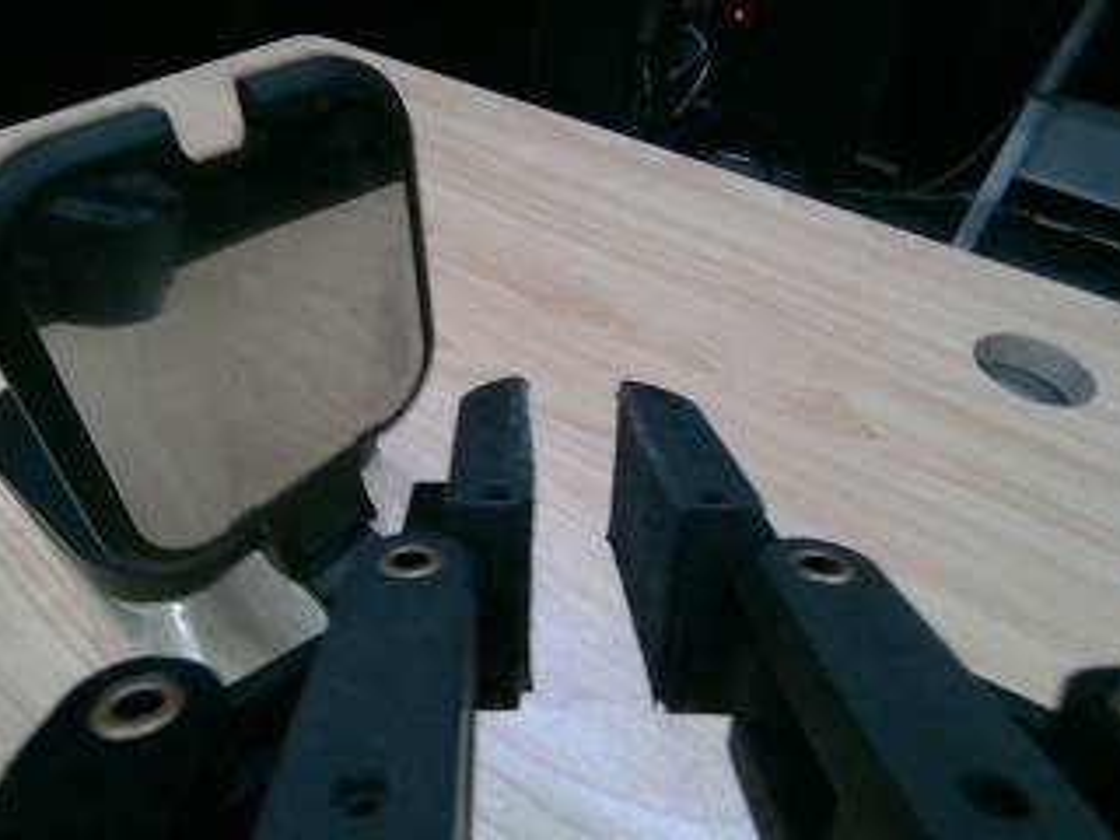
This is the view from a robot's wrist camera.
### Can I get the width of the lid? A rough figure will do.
~7 centimeters.

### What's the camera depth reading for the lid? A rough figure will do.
~12 centimeters.

